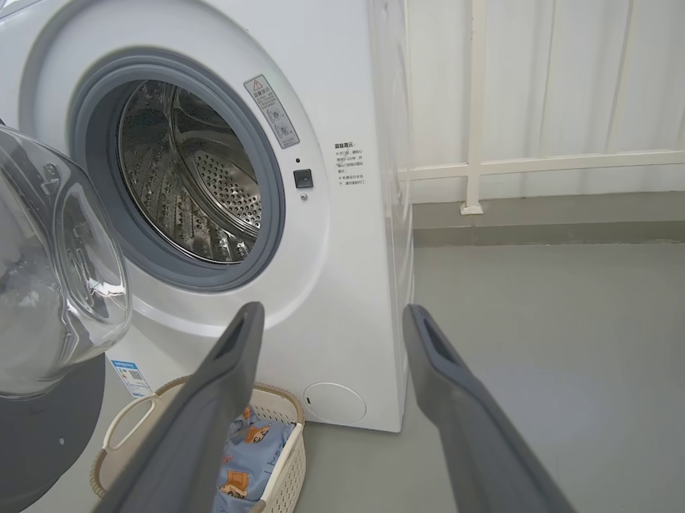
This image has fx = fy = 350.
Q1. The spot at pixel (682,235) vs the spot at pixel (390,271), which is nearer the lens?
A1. the spot at pixel (390,271)

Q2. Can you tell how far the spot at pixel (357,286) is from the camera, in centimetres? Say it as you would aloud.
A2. forty-five centimetres

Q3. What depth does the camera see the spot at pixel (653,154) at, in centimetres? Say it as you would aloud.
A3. one hundred one centimetres

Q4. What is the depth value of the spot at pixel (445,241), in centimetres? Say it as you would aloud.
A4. one hundred fifteen centimetres

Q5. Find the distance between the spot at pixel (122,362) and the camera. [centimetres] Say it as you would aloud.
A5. sixty-six centimetres

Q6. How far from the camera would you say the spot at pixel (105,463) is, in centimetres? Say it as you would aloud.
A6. forty-seven centimetres

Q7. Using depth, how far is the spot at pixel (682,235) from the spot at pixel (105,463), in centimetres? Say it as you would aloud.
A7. one hundred forty-five centimetres

